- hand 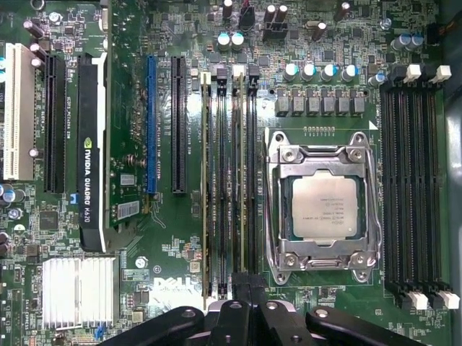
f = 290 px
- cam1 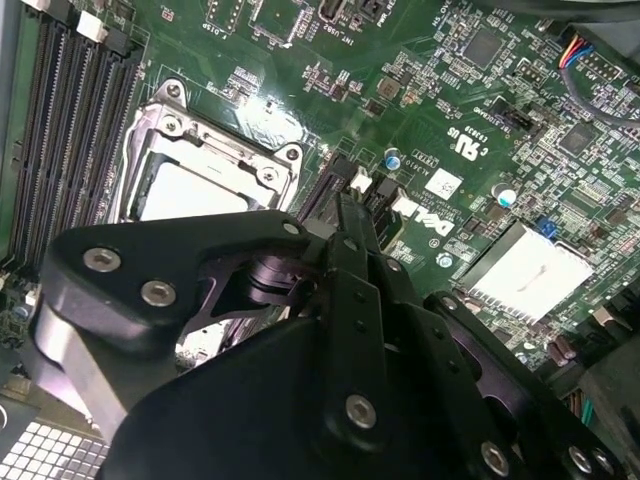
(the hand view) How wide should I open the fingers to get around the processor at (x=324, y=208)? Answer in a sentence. It's about 4.4 cm across.
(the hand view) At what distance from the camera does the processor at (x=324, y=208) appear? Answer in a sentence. The depth is 18.7 cm.
